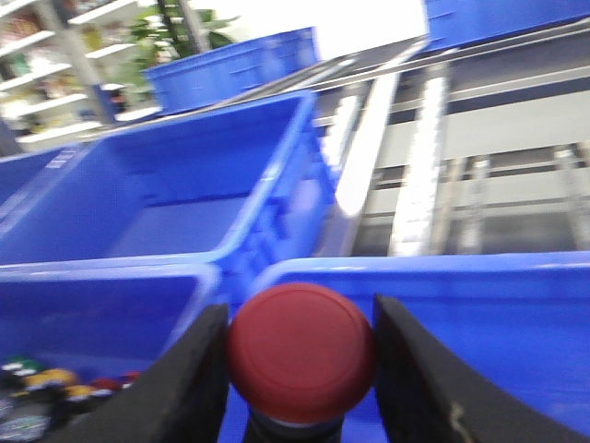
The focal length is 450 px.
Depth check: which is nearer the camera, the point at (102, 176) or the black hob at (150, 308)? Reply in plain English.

I can't see the black hob here.

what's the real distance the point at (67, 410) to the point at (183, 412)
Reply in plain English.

Measured in 3D, the distance from the point at (67, 410) to the point at (183, 412) is 550 millimetres.

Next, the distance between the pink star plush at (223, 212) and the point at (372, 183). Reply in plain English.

I can't tell, because I don't see any pink star plush.

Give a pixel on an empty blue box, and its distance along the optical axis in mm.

(461, 266), 319 millimetres

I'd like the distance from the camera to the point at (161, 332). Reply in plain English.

From the lens, the point at (161, 332) is about 511 millimetres away.

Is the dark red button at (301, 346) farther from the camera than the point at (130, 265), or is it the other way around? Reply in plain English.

Of the dark red button at (301, 346) and the point at (130, 265), the camera is farther from the point at (130, 265).

